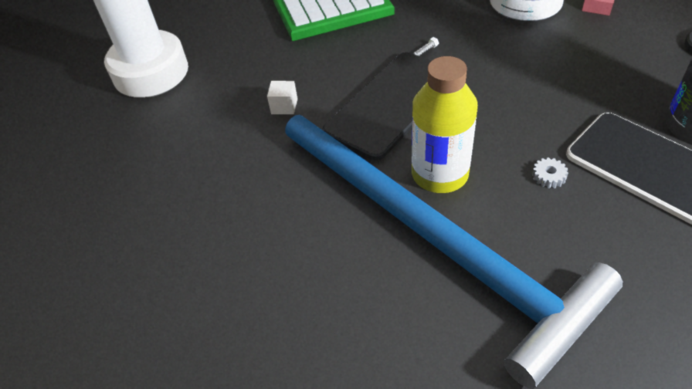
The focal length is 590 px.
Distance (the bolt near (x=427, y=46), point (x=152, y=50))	303 mm
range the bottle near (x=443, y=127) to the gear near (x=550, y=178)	123 mm
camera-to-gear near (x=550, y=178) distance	526 mm
